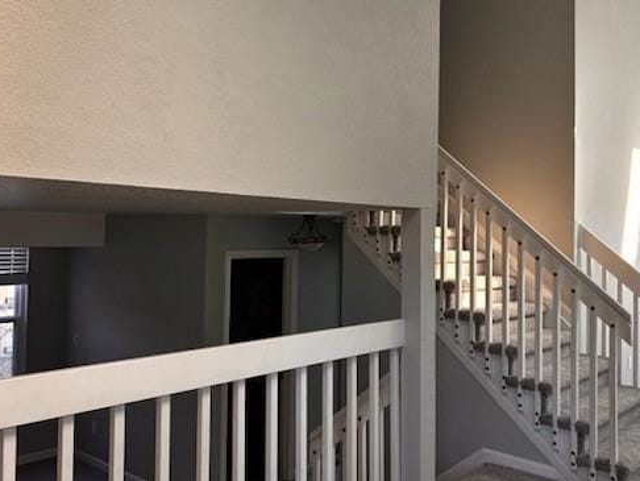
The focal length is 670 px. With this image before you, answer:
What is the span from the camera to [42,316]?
24.4 ft

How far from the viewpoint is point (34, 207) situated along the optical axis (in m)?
3.38

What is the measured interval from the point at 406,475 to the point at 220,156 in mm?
1792

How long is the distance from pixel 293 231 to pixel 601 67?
9.70 ft

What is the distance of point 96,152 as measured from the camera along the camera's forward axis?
5.69 feet

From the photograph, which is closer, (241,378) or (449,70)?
(241,378)

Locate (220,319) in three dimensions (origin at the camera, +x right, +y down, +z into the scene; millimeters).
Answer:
(-851, 675, 5783)

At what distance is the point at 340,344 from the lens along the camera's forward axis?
2.75m

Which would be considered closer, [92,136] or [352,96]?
[92,136]

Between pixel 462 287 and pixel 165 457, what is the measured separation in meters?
2.62

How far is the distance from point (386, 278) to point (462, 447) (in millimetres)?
1262

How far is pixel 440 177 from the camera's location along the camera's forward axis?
4.21 m

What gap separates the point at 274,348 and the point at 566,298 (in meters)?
3.04

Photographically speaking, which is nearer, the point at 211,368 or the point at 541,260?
the point at 211,368

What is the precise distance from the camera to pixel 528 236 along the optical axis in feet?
12.2

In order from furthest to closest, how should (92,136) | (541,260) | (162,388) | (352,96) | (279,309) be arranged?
(279,309), (541,260), (352,96), (162,388), (92,136)

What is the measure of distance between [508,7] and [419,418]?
366 centimetres

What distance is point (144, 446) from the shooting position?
638 cm

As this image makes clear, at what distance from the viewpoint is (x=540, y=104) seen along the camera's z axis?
5.04 m

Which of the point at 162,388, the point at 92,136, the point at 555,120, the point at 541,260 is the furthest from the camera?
the point at 555,120

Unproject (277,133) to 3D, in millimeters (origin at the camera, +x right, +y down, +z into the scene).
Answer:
(-143, -358, 2222)

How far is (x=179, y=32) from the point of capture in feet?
6.19

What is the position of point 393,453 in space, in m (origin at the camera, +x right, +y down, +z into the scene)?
(0.33, 0.96, 3.02)
